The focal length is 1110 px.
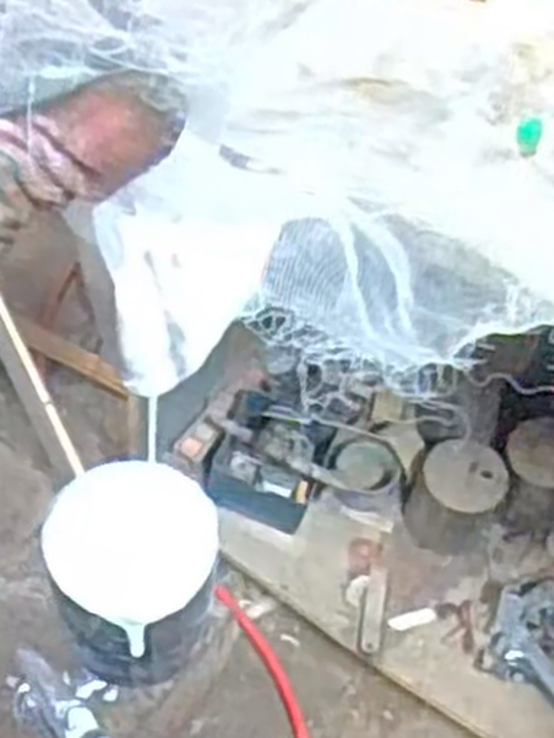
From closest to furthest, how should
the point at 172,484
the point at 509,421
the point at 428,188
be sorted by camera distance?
the point at 172,484 → the point at 428,188 → the point at 509,421

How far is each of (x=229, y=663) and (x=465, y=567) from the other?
34.4 centimetres

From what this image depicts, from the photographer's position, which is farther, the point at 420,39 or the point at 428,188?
the point at 420,39

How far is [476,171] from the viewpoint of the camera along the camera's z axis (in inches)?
33.72

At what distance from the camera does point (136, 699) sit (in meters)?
1.23

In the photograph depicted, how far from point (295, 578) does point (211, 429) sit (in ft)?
0.76

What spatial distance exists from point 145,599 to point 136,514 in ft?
0.13

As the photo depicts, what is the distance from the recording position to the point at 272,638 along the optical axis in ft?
5.00

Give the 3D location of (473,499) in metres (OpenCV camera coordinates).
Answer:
(0.250, 0.169, 1.442)

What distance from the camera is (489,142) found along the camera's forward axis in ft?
2.86

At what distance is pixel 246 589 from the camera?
1.55m

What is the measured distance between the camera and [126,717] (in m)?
1.22

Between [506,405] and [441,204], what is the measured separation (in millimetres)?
700

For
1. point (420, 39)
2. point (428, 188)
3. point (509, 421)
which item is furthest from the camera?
point (509, 421)

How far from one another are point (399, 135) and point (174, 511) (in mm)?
464

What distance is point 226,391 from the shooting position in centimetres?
153.5

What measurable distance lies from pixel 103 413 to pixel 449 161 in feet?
3.10

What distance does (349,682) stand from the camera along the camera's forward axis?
4.896 feet

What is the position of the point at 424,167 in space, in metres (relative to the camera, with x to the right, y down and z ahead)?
(0.104, -0.141, 0.851)

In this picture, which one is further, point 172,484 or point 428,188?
point 428,188

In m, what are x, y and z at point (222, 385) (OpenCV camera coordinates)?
(-0.076, 0.024, 1.536)

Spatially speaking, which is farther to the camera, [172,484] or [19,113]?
[172,484]

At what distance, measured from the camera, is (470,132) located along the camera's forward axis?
2.874ft
